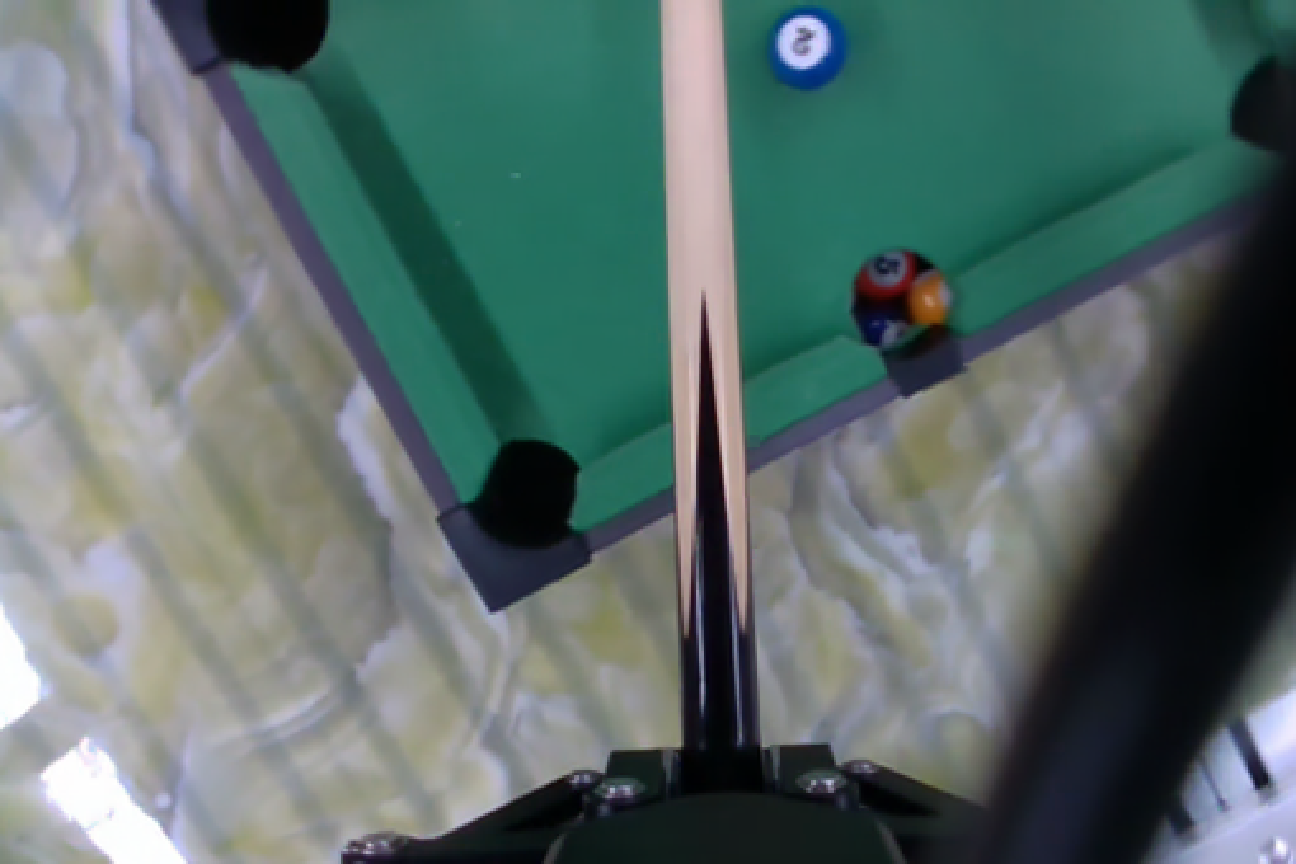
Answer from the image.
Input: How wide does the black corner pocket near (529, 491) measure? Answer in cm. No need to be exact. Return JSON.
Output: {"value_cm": 3}
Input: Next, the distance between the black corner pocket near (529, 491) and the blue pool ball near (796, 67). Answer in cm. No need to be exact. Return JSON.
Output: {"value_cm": 17}
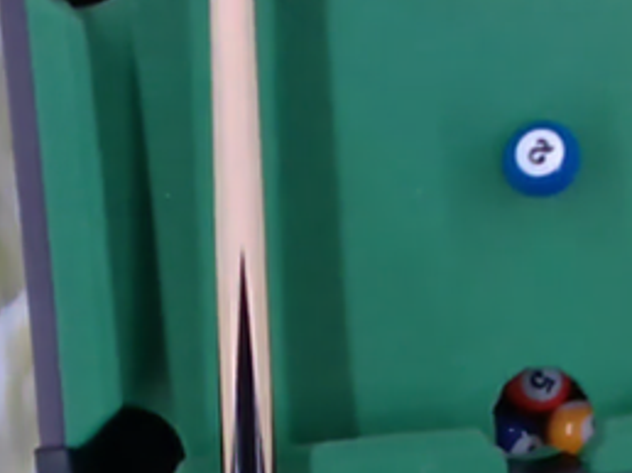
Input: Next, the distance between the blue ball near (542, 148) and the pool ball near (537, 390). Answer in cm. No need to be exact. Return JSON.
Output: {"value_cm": 9}
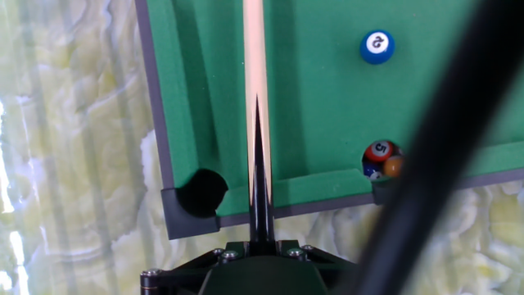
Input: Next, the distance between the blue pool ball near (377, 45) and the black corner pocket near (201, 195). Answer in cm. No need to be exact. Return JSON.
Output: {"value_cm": 17}
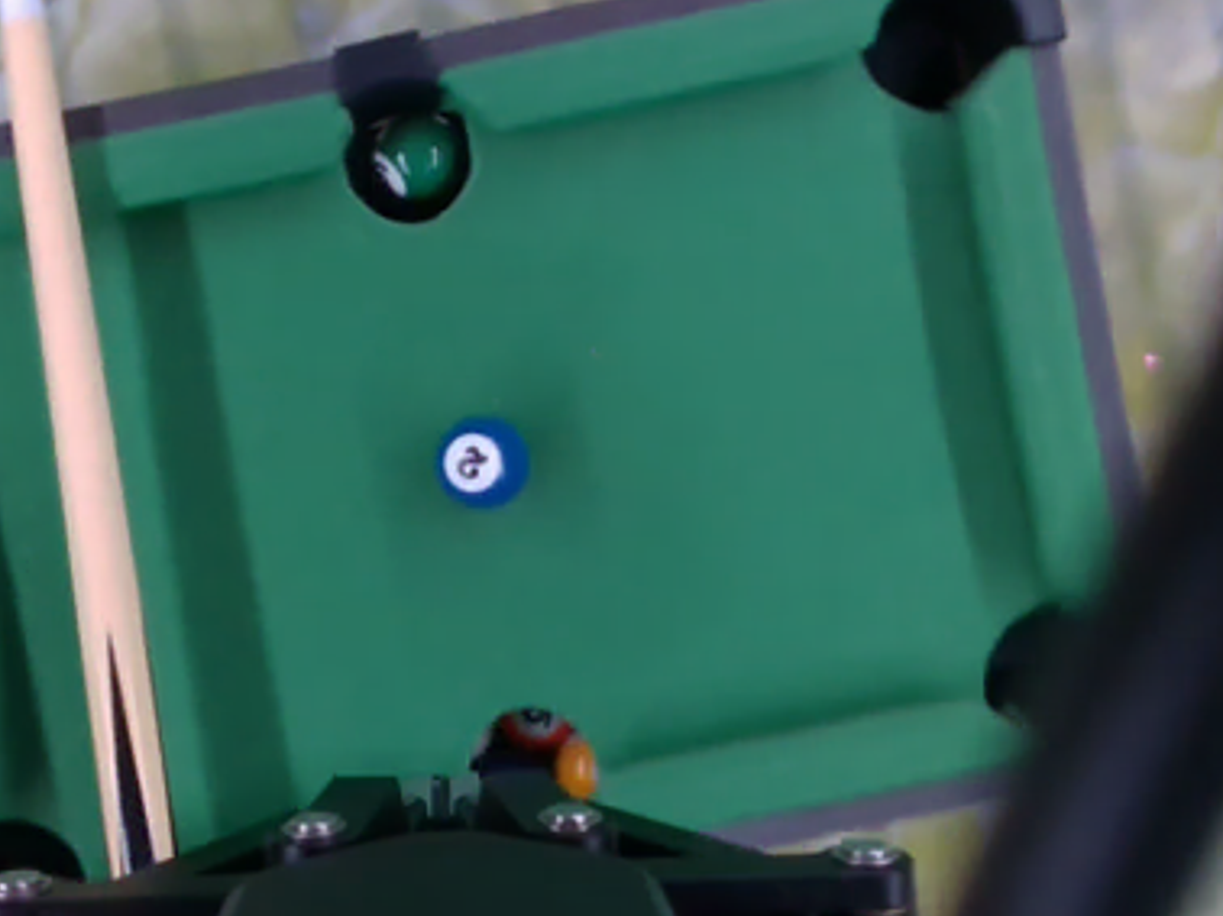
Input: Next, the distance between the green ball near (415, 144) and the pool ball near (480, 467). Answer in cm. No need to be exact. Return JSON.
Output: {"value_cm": 9}
